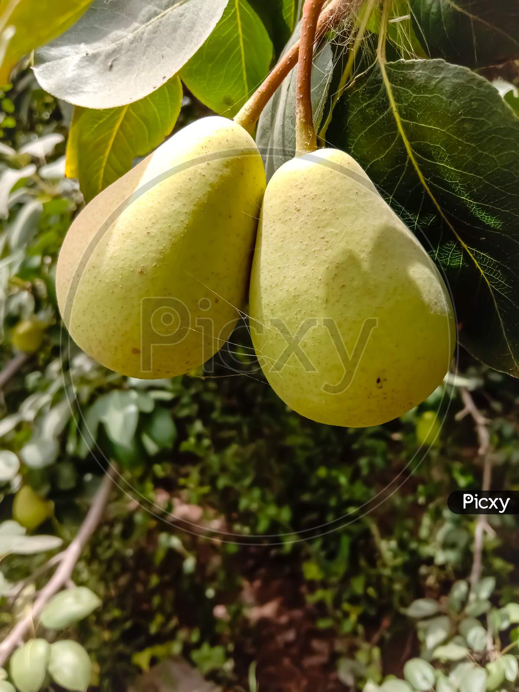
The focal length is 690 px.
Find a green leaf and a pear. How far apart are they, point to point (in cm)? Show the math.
Green leaf: pixel (118, 137), depth ~ 28.6 cm
Pear: pixel (344, 298), depth ~ 20.5 cm
Offset in the image plane ~ 11.1 cm
Depth offset = 28.6 - 20.5 = 8.1 cm
Total distance = sqrt(offset in the image plane**2 + depth offset**2) = sqrt(11.1**2 + 8.1**2) = 13.7 cm
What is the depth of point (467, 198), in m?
0.242
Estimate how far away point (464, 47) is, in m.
0.265
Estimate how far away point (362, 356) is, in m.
0.206
